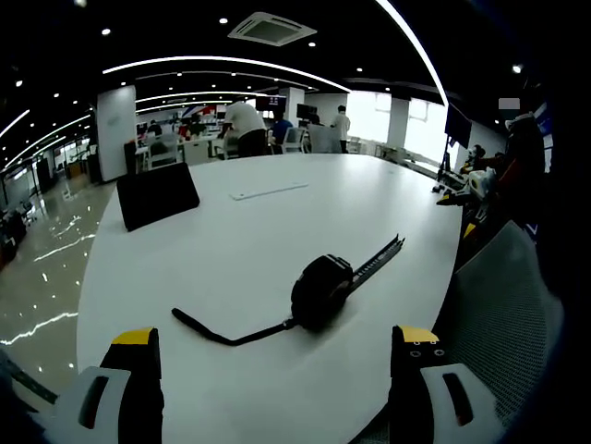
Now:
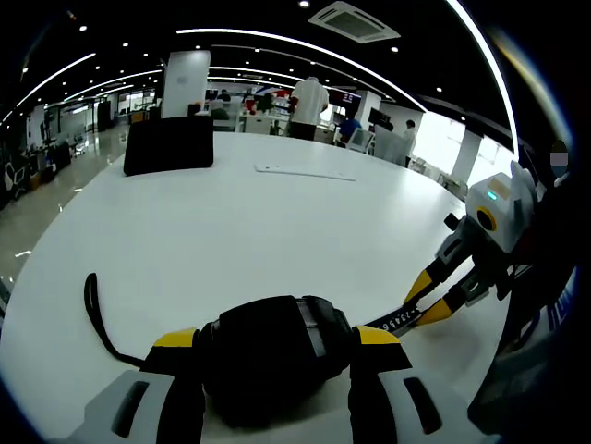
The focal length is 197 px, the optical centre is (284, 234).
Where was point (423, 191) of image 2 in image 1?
[364, 171]
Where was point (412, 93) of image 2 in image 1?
[335, 79]
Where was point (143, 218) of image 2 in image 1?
[181, 259]
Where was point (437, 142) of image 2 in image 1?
[367, 117]
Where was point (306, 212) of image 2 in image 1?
[288, 220]
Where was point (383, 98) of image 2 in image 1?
[306, 90]
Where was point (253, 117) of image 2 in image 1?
[189, 142]
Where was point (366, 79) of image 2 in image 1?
[287, 77]
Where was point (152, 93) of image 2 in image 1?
[85, 141]
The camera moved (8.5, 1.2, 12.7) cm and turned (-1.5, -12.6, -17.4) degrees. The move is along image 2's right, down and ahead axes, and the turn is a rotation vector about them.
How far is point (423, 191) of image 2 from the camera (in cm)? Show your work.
Same point in image 1: (364, 171)
Lens distortion: too large to triangulate
Depth by eye ≈ 71.8 cm
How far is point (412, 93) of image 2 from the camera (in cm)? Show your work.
Same point in image 1: (335, 79)
Lens distortion: too large to triangulate
Depth by eye ≈ 342.6 cm
